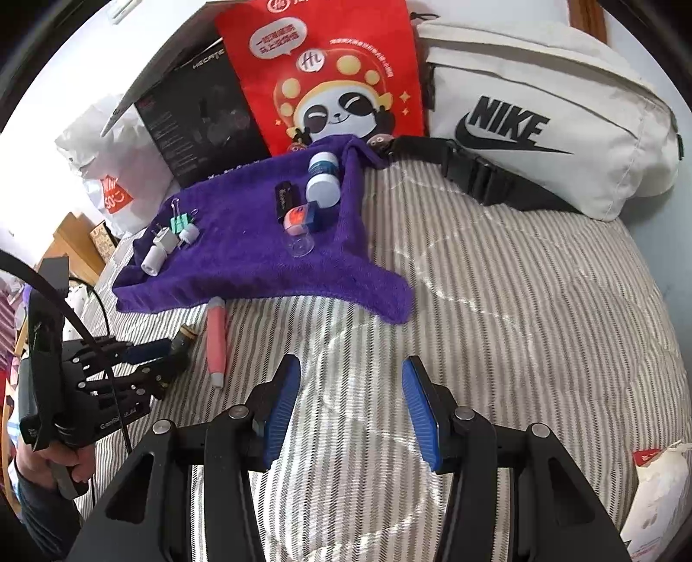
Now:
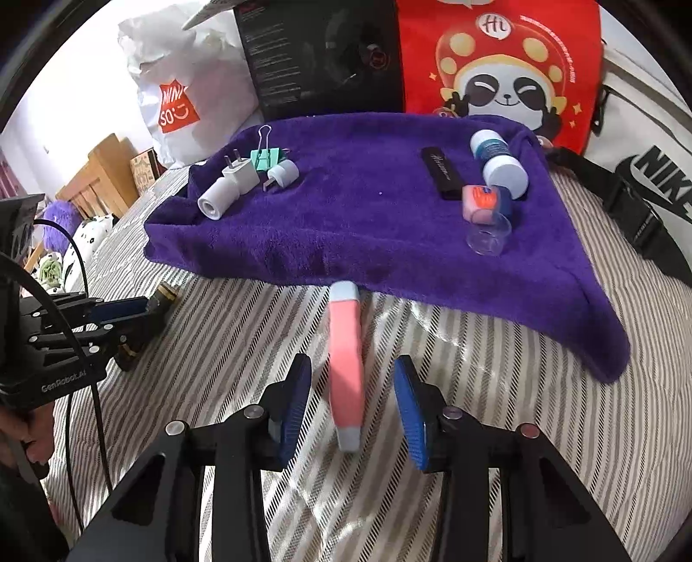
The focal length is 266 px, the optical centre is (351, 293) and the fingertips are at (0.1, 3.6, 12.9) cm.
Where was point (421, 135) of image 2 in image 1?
[280, 173]
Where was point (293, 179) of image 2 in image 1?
[196, 236]
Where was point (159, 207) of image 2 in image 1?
[119, 274]
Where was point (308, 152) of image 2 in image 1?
[208, 210]
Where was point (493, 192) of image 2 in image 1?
[304, 208]
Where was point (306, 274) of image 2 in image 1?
[201, 298]
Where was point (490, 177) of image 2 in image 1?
[308, 196]
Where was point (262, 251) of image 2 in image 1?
[173, 290]
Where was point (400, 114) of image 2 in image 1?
[262, 161]
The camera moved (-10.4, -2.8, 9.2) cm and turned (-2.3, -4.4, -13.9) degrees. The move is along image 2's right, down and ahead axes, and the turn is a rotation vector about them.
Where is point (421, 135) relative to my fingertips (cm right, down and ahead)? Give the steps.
Match in image 1: (280, 173)
Lens distortion: too large to triangulate
Depth: about 23.7 cm
Right of the camera: about 7.4 cm
Down from the camera: about -16.6 cm
Offset = (right, down, depth) - fingertips = (7.4, -16.6, 23.7) - (0.1, 3.6, 12.9) = (7.3, -20.2, 10.8) cm
If I closed now, would that point be between the fingertips? no
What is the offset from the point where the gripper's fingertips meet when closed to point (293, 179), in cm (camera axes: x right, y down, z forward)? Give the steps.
Match in image 1: (196, 236)
Lens distortion: too large to triangulate
Depth: about 22.5 cm
Right of the camera: about -5.4 cm
Down from the camera: about -10.6 cm
Offset = (right, down, depth) - fingertips = (-5.4, -10.6, 22.5) - (0.1, 3.6, 12.9) = (-5.5, -14.2, 9.6) cm
If I closed now, would that point be between the fingertips? no
